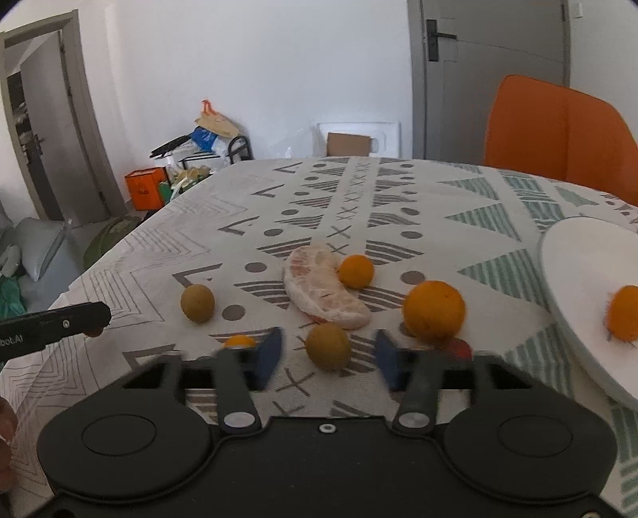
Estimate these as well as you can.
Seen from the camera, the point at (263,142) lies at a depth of 1.71 m.
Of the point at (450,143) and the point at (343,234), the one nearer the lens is the point at (343,234).
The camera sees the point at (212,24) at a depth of 1.26 m.
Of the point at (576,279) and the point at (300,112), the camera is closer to the point at (576,279).
